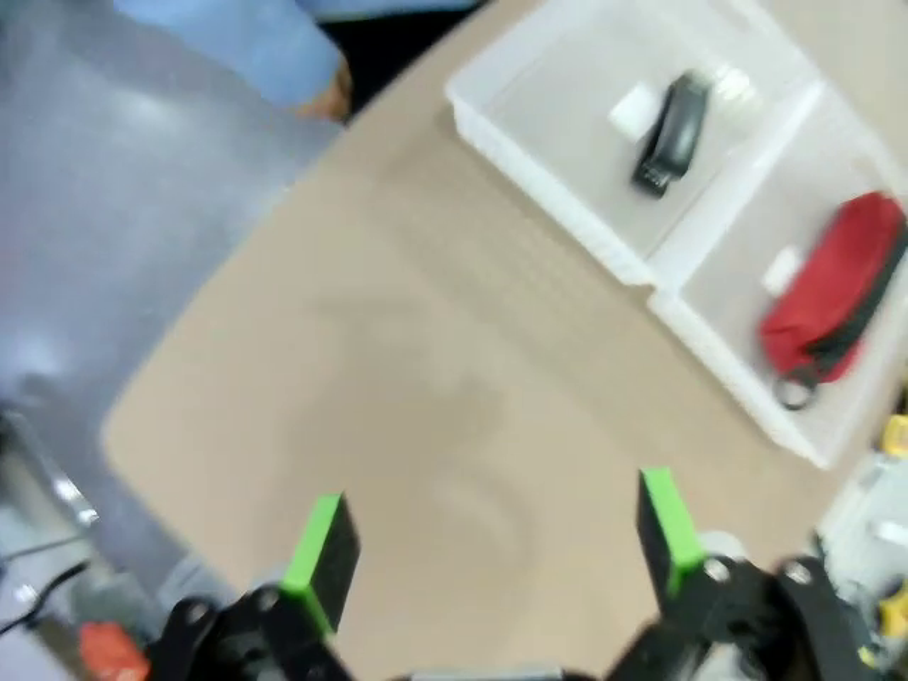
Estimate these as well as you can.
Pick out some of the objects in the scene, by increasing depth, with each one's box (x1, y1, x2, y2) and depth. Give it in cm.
red zipper pouch: [759, 192, 908, 410]; 34.6 cm
black stapler: [633, 72, 709, 197]; 36.4 cm
white plastic tray: [447, 0, 820, 284]; 40.9 cm
white plastic tray: [650, 88, 908, 467]; 41.7 cm
orange object: [79, 623, 149, 681]; 104.4 cm

